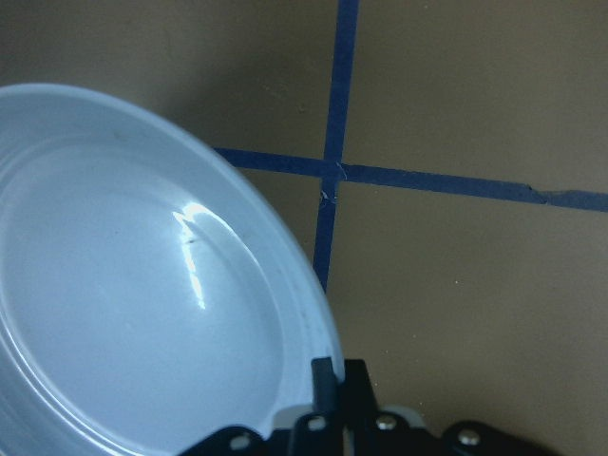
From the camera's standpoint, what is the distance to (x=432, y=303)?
0.856ft

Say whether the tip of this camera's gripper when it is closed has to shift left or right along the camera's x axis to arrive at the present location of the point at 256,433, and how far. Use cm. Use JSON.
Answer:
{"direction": "left", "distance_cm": 2.4}

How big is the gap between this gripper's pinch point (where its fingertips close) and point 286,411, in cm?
2.6

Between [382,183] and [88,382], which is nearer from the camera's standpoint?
[88,382]

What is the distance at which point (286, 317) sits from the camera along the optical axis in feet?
0.567

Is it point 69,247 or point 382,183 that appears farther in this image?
point 382,183

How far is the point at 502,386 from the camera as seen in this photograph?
0.902ft

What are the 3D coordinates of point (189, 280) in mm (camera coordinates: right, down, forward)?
(-49, 23, 181)

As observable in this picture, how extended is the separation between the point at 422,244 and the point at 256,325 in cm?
11.4

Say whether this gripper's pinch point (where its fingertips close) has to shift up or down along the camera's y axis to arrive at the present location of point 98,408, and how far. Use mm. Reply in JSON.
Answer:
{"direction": "down", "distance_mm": 21}

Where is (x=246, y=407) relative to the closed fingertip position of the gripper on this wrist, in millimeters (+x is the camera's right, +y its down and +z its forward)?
(-37, 16, 24)

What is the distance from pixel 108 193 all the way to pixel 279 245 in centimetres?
7.1

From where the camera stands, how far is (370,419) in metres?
0.116

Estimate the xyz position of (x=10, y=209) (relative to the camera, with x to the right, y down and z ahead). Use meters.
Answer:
(-0.120, -0.006, 0.175)

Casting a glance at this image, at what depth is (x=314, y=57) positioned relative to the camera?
0.222 metres

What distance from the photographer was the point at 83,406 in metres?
0.195

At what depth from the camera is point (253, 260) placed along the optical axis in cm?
18.0

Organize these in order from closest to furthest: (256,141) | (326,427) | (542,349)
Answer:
(326,427) → (256,141) → (542,349)

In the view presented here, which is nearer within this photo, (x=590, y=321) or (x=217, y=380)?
(x=217, y=380)

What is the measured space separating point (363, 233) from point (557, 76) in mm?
123

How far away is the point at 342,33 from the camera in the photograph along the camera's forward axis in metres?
0.216

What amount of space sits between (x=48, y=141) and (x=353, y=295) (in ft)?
0.582

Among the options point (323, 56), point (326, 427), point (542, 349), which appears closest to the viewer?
point (326, 427)

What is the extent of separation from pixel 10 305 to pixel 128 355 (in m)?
0.054

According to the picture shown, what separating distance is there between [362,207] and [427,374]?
120 mm

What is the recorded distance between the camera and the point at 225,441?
0.104 metres

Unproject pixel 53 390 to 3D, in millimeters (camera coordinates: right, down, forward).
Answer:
(-113, 74, 194)
